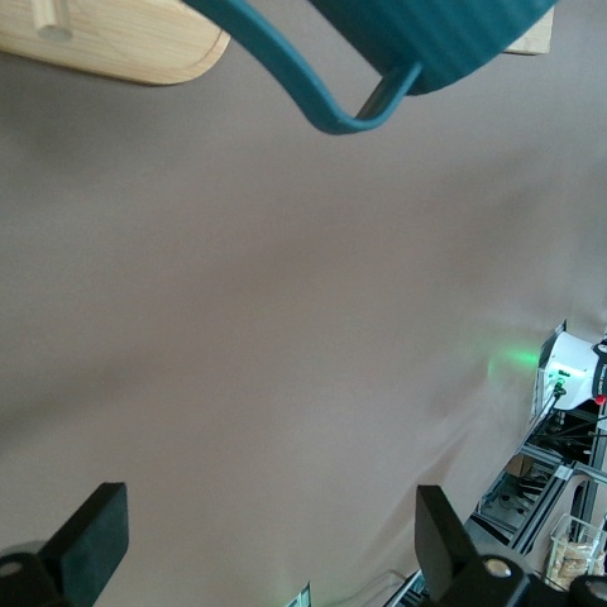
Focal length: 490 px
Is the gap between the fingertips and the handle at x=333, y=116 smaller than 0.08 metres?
nope
